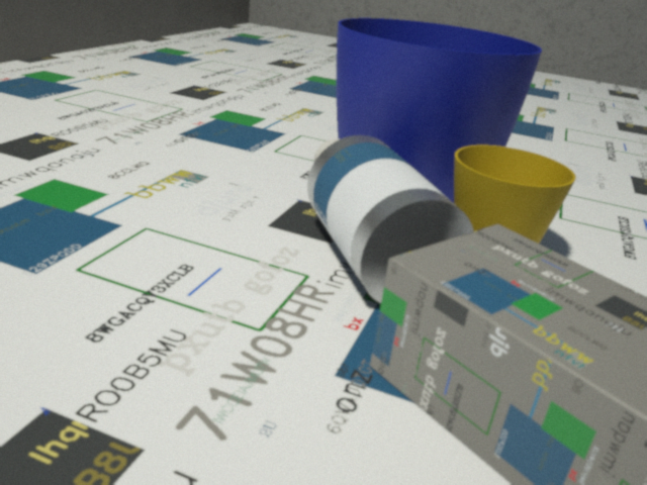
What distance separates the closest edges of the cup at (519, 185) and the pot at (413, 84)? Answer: about 0.028 metres
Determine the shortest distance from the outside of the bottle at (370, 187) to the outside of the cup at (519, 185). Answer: about 0.024 metres
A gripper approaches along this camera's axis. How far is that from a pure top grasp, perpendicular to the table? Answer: about 63 degrees
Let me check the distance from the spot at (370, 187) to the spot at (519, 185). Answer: about 0.090 metres
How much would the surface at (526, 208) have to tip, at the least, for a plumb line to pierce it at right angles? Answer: about 79 degrees
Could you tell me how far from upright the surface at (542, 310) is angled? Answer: about 90 degrees
